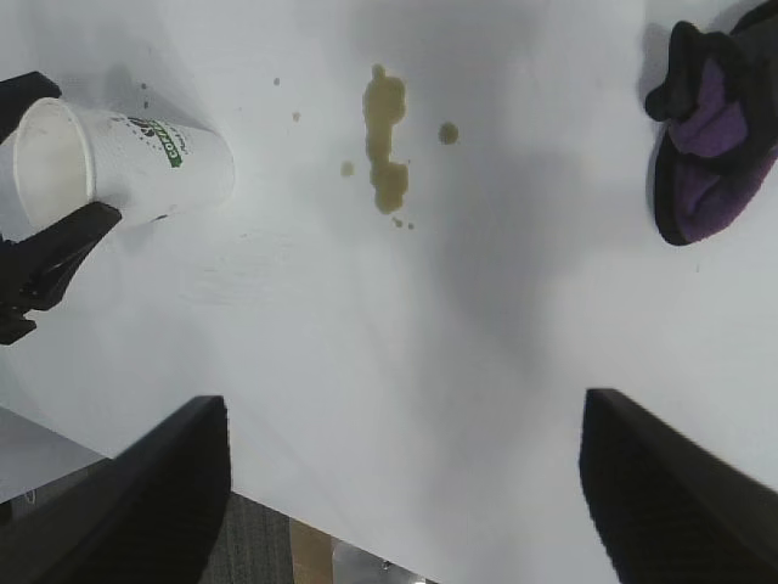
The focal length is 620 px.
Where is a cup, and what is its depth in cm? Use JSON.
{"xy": [154, 169], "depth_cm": 38.4}
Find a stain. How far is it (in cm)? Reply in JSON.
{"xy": [382, 102], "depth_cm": 36.6}
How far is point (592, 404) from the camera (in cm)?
11.3
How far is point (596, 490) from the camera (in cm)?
11.3
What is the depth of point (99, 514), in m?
0.079
